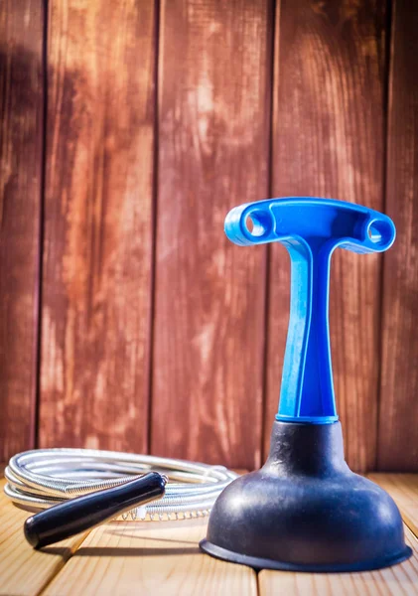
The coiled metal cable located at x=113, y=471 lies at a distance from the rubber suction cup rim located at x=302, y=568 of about 32 cm.
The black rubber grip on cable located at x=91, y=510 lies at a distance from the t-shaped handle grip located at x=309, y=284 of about 21 cm.
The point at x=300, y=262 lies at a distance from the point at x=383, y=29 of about 43 cm.
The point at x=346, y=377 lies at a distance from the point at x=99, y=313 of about 25 cm.
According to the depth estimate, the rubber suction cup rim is 73 cm from the camera.
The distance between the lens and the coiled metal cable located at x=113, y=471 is 102 cm.
